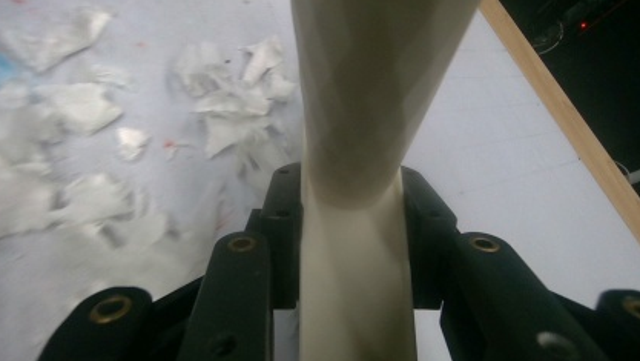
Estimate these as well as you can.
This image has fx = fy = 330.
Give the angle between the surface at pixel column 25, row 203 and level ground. 1°
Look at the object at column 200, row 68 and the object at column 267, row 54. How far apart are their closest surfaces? 0.008m
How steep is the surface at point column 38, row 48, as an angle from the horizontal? 1°
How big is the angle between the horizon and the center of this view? 55°
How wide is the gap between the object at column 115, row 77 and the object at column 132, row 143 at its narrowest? 0.022m
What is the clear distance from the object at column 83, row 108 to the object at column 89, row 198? 0.021m
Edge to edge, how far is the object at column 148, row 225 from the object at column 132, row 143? 0.015m
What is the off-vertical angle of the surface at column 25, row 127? 87°
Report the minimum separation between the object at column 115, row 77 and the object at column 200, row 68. 0.021m
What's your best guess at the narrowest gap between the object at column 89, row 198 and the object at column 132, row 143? 0.011m
